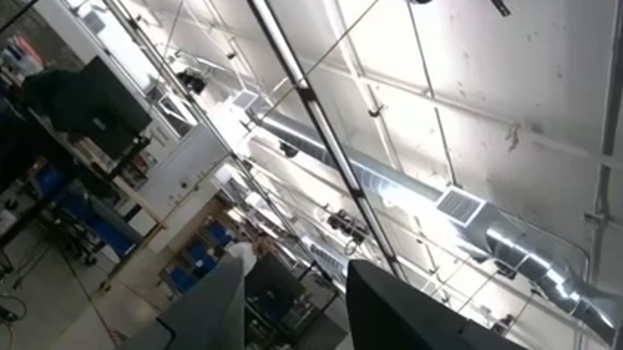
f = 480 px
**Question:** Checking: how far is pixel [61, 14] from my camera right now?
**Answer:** The camera is 3.848 meters from pixel [61, 14].

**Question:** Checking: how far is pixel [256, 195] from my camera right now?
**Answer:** The camera is 5.388 meters from pixel [256, 195].

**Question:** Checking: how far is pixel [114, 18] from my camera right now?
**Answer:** The camera is 4.507 meters from pixel [114, 18].

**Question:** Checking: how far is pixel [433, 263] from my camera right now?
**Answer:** The camera is 5.225 meters from pixel [433, 263].

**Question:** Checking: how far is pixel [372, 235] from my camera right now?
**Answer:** The camera is 4.798 meters from pixel [372, 235].

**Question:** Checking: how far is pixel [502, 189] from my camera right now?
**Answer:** The camera is 3.631 meters from pixel [502, 189].

